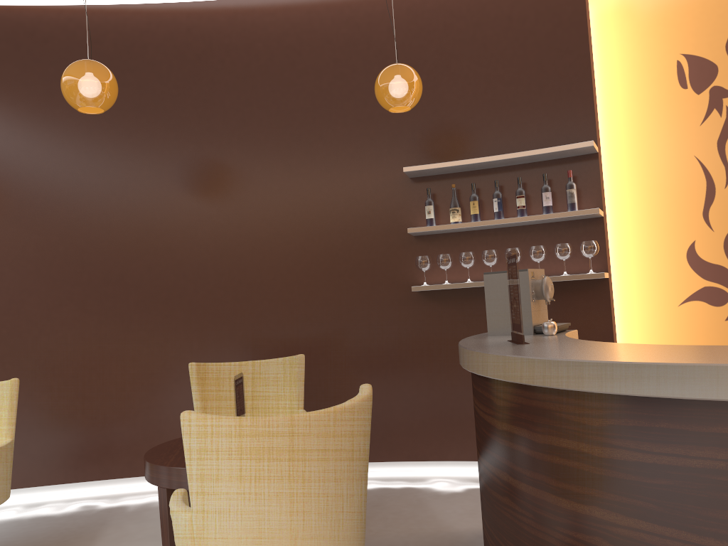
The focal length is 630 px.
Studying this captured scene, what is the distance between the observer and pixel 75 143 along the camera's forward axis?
16.1 ft

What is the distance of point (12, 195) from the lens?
4.82 metres

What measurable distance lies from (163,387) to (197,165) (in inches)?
68.9

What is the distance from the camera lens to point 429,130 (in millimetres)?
4784

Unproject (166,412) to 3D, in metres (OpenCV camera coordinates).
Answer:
(-1.52, 1.08, 4.87)

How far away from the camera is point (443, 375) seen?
15.5 ft

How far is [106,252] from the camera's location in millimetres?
4888

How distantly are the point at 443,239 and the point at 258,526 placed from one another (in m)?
3.08

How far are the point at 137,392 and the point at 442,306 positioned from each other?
2.43m

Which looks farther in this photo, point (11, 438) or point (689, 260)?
point (689, 260)

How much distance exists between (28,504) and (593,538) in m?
4.23

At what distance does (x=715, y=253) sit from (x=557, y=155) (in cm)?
143

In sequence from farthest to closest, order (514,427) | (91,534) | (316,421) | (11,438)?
(91,534), (11,438), (514,427), (316,421)

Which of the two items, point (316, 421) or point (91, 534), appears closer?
point (316, 421)

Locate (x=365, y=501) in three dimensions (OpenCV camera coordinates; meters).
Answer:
(0.00, 0.83, 2.29)

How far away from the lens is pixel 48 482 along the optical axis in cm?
475

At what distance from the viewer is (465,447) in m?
4.65

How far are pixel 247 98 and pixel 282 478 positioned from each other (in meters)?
3.68

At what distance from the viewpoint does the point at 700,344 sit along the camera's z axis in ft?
15.3

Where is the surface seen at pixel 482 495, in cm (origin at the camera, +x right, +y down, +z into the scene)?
(54, 101, 285)

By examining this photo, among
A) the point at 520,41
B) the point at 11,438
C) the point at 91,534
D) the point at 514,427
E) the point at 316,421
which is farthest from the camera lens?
the point at 520,41

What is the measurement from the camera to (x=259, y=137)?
16.3ft
